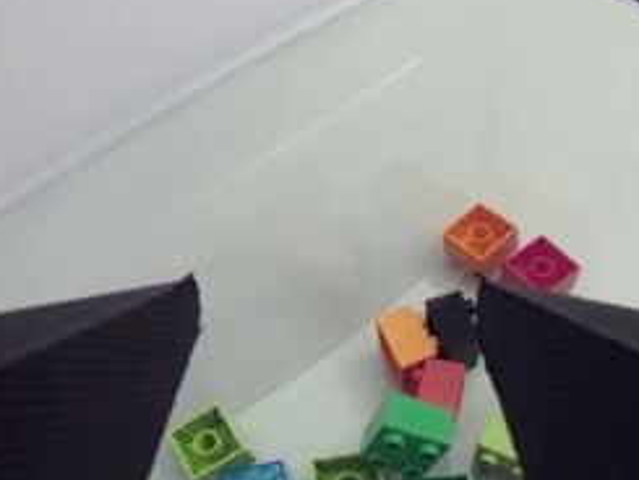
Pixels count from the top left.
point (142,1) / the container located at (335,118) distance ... 10.4 in
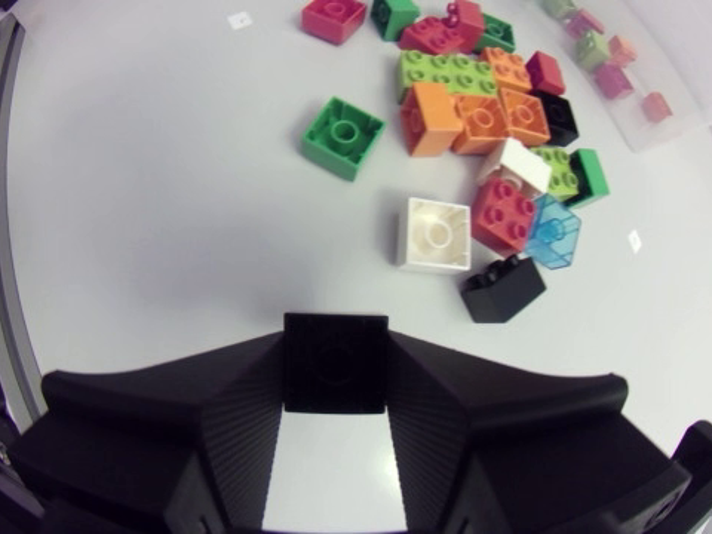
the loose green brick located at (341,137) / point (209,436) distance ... 6.1 in
